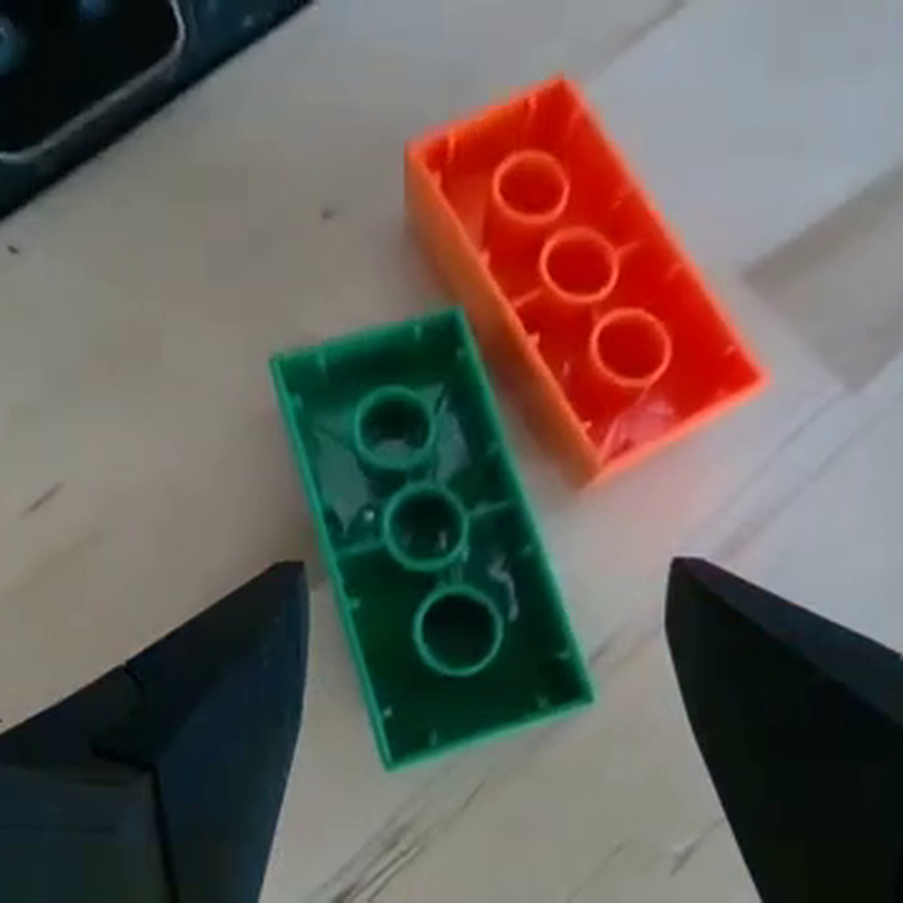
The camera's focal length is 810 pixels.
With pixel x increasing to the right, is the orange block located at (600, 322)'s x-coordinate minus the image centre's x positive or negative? Positive.
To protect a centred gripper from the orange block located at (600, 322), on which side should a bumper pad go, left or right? Right.
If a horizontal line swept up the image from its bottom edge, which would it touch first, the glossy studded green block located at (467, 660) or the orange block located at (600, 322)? The glossy studded green block.
